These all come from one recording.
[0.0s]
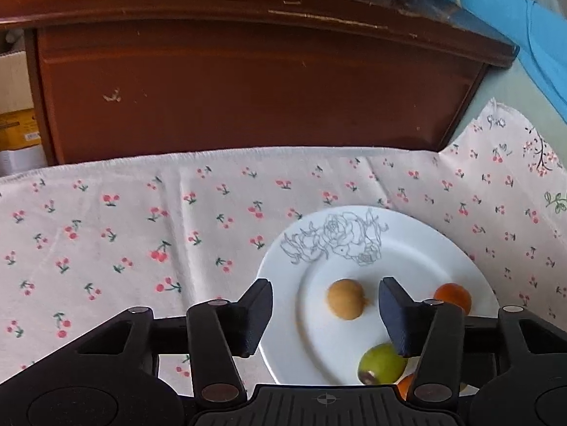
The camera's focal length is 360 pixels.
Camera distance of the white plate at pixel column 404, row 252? Looks like 12.0 inches.
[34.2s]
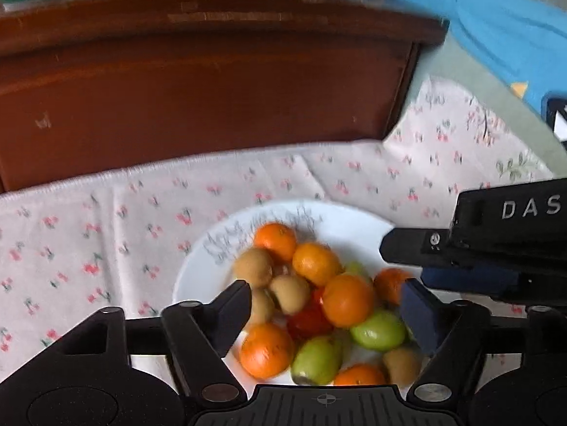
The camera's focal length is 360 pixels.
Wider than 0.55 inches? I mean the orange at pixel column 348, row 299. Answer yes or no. yes
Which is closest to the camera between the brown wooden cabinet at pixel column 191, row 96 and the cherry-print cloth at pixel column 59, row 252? The closer one is the cherry-print cloth.
